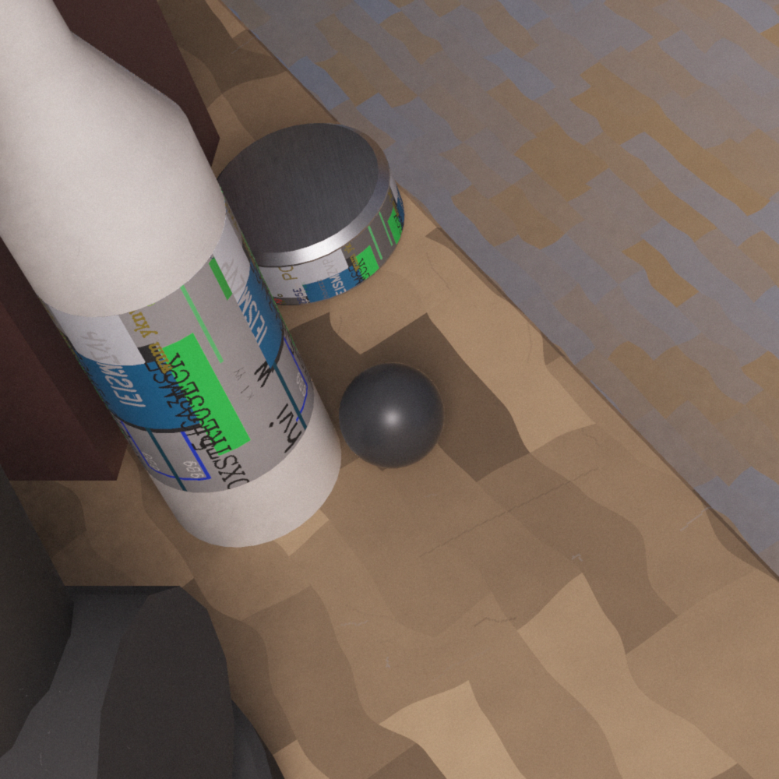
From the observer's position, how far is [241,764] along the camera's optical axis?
0.677m

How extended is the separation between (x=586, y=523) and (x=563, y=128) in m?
1.483

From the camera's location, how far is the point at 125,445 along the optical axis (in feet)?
2.711

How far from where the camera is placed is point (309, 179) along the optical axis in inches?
33.34

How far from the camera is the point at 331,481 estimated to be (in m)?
0.783

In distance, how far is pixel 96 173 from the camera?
62.6cm

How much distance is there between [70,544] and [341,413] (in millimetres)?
133

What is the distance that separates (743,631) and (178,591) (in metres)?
0.212

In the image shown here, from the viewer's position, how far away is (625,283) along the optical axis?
201.8cm

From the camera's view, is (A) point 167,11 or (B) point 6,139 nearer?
(B) point 6,139

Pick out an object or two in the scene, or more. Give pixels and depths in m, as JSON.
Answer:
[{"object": "ball", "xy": [391, 415], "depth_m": 0.751}]

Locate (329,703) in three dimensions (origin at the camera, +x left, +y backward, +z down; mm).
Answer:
(23, -724, 119)

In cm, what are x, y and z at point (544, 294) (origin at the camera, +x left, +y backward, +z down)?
(-16.5, -203.9, -10.1)

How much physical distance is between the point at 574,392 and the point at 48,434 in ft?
0.715

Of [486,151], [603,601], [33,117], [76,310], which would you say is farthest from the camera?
[486,151]

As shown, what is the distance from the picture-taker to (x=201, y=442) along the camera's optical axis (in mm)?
722

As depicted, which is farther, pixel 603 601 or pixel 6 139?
pixel 603 601

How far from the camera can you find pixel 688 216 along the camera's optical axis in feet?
6.735
